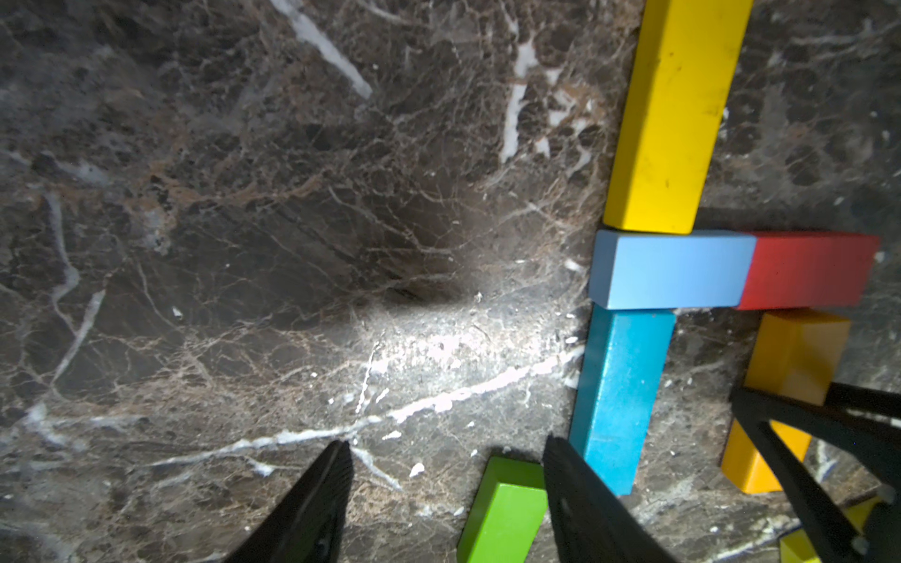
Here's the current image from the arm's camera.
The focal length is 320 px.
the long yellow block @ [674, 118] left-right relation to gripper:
right
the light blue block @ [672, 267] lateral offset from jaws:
right: 91 mm
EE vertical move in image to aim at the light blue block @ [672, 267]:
up
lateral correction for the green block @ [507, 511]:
right: 30 mm
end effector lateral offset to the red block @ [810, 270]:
right: 154 mm
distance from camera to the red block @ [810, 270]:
132 mm
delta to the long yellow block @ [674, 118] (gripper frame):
right: 82 mm / up: 83 mm / forward: 60 mm
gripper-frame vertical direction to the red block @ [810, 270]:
up
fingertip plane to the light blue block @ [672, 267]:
50 mm
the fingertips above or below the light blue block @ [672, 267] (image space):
below
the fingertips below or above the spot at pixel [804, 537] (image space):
above
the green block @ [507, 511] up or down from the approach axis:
down
